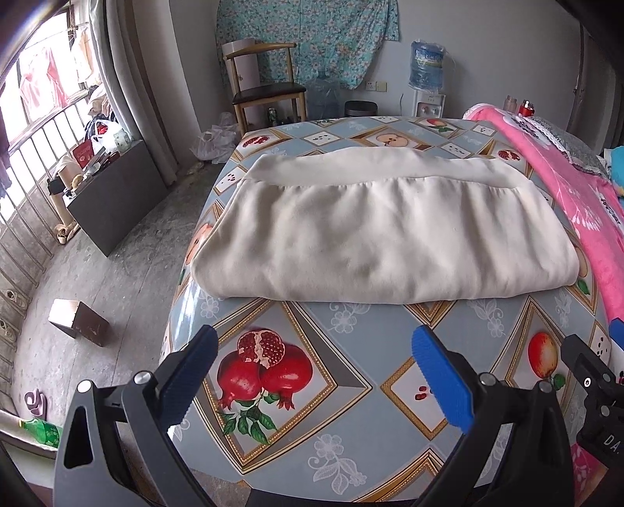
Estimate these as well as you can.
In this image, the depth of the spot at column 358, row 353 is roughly 0.19 m.
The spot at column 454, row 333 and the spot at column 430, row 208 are 0.13 m apart.
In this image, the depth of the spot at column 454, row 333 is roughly 0.19 m.
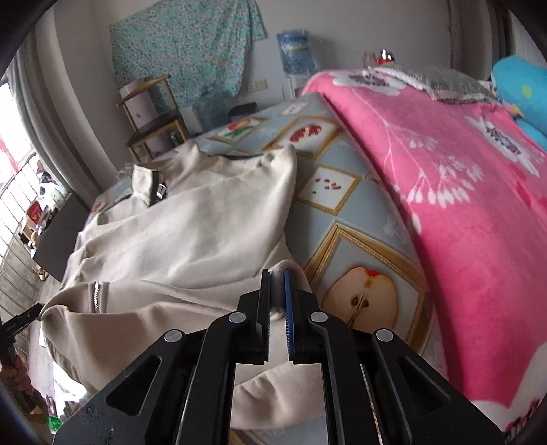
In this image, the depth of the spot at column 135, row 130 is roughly 1.18 m.
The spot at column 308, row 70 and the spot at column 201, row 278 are 1.70 m apart.
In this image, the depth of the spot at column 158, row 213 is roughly 0.28 m.
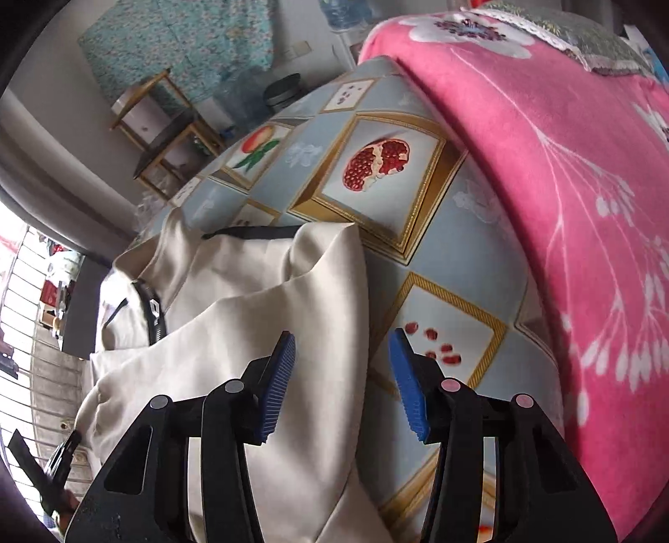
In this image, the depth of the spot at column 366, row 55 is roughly 0.35 m.
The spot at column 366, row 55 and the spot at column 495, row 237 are 0.44 m apart.
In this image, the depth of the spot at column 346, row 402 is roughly 0.13 m.
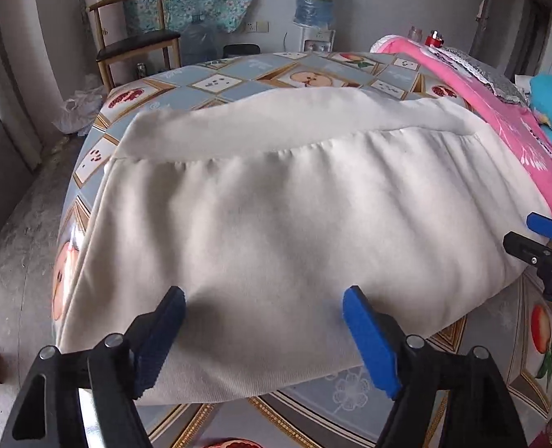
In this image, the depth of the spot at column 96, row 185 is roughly 0.19 m.
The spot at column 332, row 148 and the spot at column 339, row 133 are 0.02 m apart.
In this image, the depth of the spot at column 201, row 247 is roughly 0.13 m.
